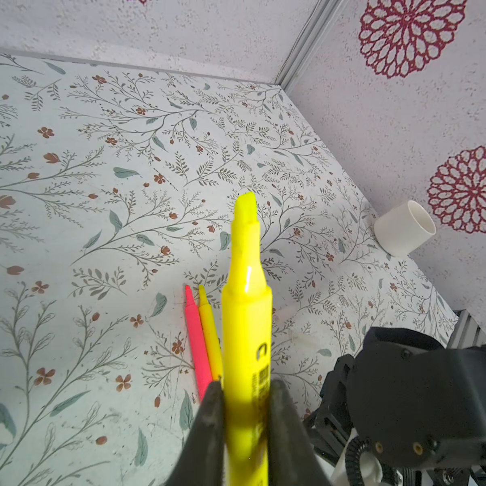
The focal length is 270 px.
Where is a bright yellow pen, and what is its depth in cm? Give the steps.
Location: (246, 337)
Edge pixels: (222, 339), (271, 339)
Span in pixels = 271 - 222 = 49 px
Real span ≈ 1.4 cm
Distance = focal length × real span / span in pixels = 270 × 1.4 / 49 = 7.7 cm
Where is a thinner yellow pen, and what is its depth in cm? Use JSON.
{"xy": [209, 337], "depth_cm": 30.3}
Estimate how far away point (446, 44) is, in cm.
55.0
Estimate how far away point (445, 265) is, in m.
0.652
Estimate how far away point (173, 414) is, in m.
0.260
